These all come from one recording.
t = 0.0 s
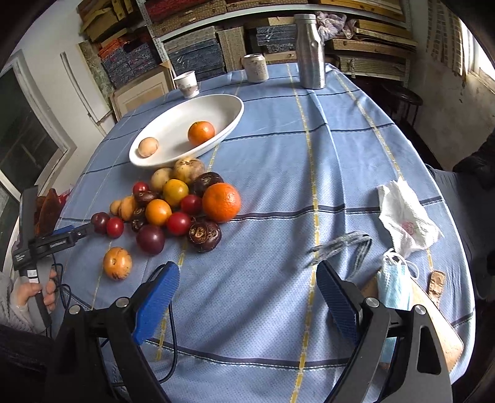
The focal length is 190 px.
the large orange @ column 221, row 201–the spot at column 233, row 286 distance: 9.1 centimeters
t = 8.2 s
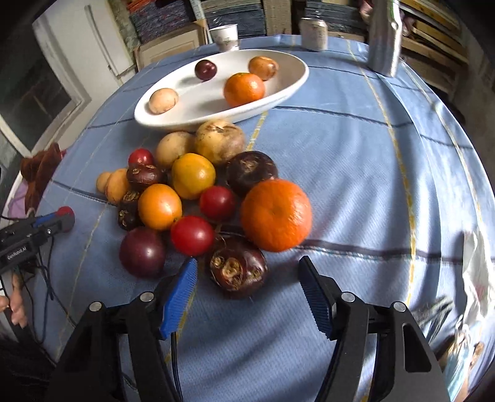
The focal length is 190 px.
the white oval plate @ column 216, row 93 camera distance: 23.6 centimeters
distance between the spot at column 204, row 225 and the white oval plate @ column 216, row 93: 21.2 centimeters
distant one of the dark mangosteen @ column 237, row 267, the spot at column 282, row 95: the spot at column 282, row 95
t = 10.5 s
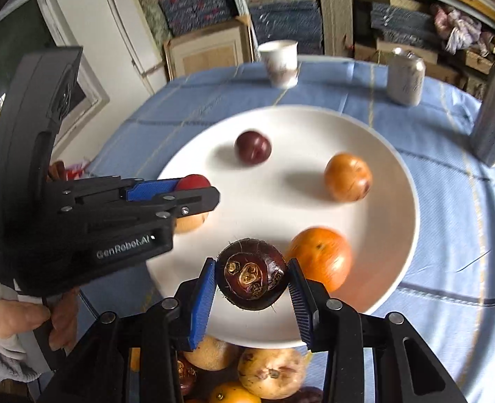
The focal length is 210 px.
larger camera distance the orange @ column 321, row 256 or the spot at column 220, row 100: the spot at column 220, row 100
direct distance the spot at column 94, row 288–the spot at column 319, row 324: 27.3 centimeters
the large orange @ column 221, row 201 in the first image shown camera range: 20.5 centimeters
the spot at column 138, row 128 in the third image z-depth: 41.0 centimeters
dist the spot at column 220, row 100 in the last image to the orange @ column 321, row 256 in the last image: 36.5 centimeters
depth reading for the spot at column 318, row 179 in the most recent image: 20.7 centimeters
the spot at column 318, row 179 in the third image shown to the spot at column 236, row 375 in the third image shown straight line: 19.4 centimeters
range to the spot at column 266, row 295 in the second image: 11.7 centimeters
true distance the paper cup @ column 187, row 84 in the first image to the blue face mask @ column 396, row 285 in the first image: 66.7 centimeters
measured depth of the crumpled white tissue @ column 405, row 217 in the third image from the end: 16.9 centimeters
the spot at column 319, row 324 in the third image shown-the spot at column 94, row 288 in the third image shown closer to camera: the spot at column 319, row 324 in the third image shown
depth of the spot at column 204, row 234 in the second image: 12.3 centimeters
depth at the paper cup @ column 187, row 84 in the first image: 48.0 centimeters
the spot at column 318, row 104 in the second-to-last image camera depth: 20.1 centimeters
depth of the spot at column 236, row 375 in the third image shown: 12.6 centimeters
